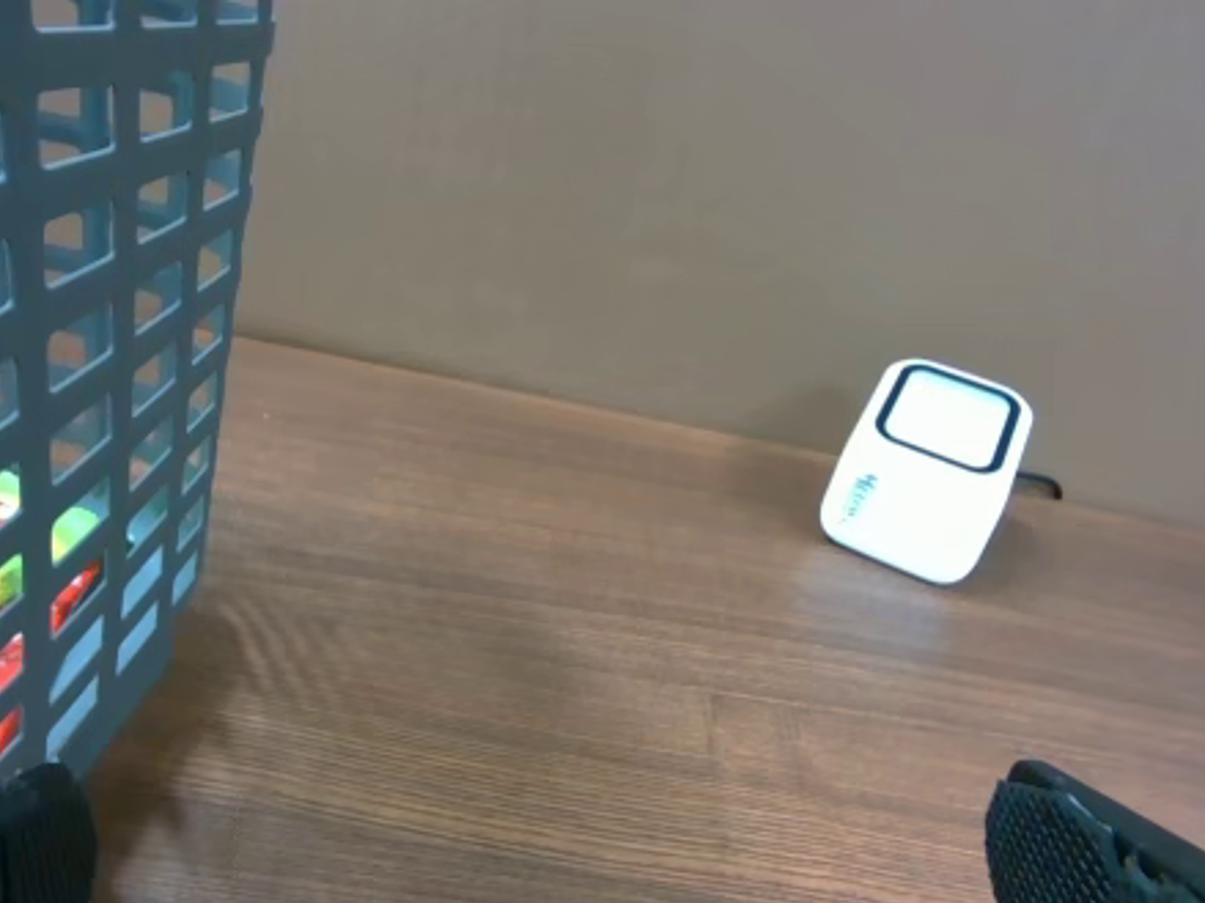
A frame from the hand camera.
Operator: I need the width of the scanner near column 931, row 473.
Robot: 9.0 centimeters
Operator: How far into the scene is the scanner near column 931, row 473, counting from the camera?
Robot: 49.2 centimeters
